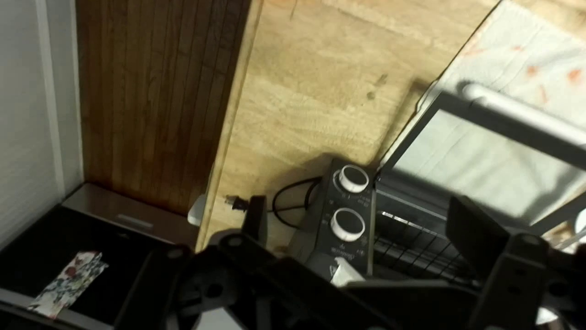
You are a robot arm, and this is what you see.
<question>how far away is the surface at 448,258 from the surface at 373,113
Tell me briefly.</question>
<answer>Around 0.284 metres, point to point.</answer>
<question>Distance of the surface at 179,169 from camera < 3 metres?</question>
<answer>Yes.</answer>
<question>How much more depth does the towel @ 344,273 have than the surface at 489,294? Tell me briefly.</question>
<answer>0.314 metres.</answer>
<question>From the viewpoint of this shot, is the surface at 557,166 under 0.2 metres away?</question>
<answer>No.</answer>
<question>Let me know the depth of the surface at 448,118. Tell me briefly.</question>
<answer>Approximately 0.477 metres.</answer>
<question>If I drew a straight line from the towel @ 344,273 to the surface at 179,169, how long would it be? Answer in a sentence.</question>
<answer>It's about 1.625 metres.</answer>
